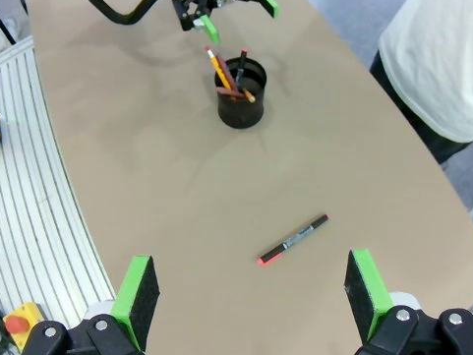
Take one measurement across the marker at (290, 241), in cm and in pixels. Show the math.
True size ≈ 13.2 cm
Endpoints: (259, 263), (327, 217)
Size in pixels = √((327 − 259)² + (263 − 217)²) = 82 px
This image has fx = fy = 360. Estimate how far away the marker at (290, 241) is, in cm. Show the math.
Distance from the camera = focal length × true size ÷ size in pixels = 360 × 13.2 ÷ 82 = 58.0 cm
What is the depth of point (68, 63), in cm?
68.3
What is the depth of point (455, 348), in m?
0.074
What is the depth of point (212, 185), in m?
0.588
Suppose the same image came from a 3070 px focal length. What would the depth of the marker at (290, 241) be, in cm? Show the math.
Distance from the camera = focal length × true size ÷ size in pixels = 3070 × 13.2 ÷ 82 = 494.2 cm
